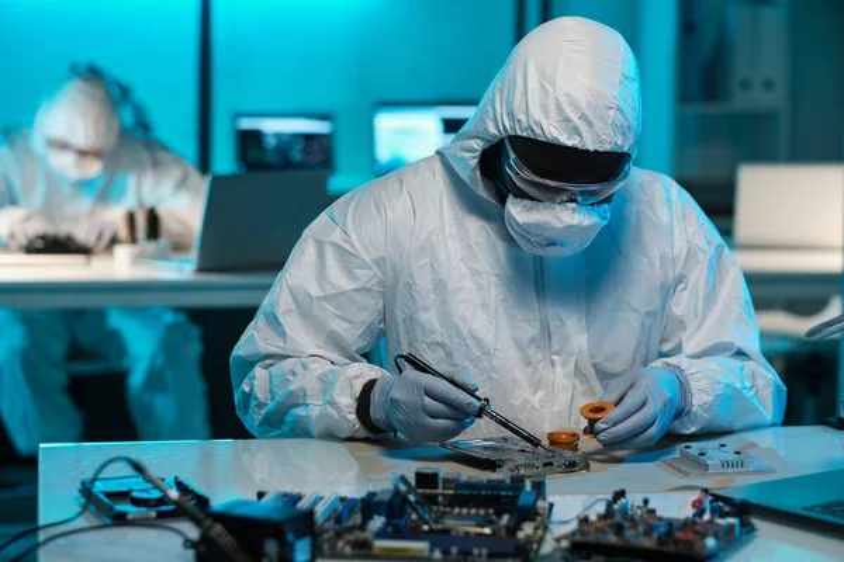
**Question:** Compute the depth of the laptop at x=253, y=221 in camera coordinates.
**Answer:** The depth is 377.8 centimetres.

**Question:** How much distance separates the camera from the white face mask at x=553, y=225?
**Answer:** 222.0 centimetres from the camera.

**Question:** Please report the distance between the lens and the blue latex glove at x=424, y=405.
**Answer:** I'd say 211.5 centimetres.

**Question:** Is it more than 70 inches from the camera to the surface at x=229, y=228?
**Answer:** yes

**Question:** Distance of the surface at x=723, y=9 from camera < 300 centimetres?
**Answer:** no

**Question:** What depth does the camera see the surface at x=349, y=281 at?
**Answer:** 237.5 centimetres, roughly.

